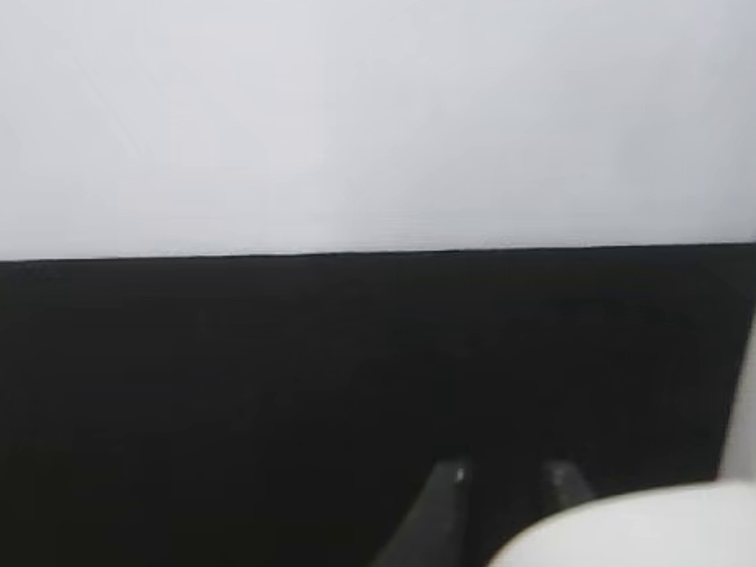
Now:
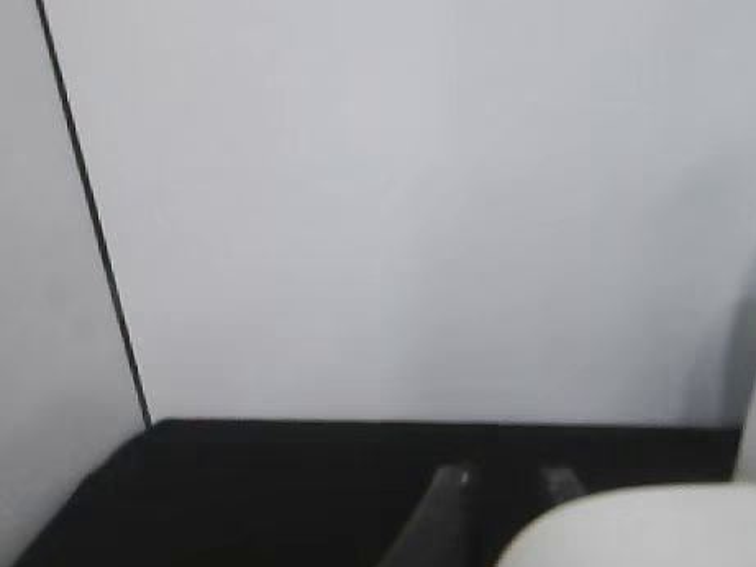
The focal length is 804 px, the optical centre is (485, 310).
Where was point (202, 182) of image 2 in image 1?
out of view
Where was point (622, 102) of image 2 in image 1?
out of view
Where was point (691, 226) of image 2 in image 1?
out of view
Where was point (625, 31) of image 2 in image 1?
out of view
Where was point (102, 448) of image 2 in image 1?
out of view
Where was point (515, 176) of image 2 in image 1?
out of view
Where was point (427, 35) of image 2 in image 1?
out of view
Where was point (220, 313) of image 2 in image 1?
[44, 74]
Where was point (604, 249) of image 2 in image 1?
out of view
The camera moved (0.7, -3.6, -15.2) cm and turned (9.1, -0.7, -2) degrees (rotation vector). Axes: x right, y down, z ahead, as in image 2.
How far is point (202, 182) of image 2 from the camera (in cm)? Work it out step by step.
Same point in image 1: out of view, so can't triangulate
Depth ~ 37.4 cm
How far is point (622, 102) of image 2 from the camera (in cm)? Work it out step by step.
Same point in image 1: out of view, so can't triangulate
Depth ~ 33.5 cm
